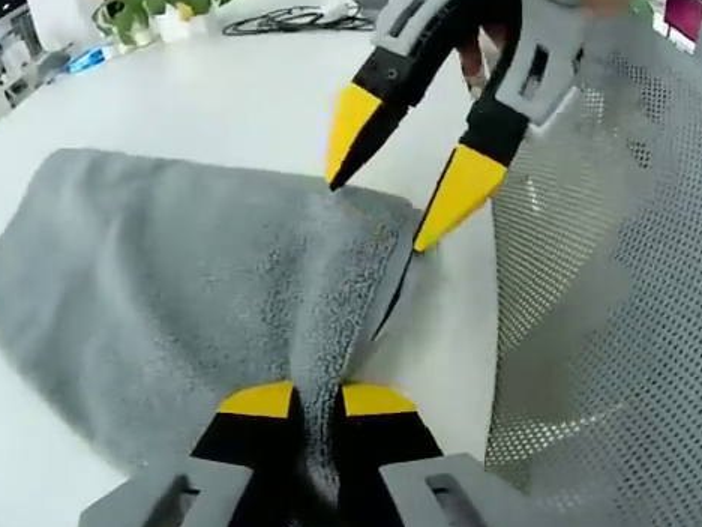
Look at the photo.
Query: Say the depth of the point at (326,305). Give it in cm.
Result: Around 12.8cm.
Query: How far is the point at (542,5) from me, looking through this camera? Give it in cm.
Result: It's 8.1cm away.
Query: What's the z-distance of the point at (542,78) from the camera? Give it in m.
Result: Roughly 0.093m from the viewpoint.
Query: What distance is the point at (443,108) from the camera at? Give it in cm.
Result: It's 28.1cm away.
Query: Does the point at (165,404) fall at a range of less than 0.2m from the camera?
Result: yes
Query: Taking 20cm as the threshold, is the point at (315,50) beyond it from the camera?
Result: yes
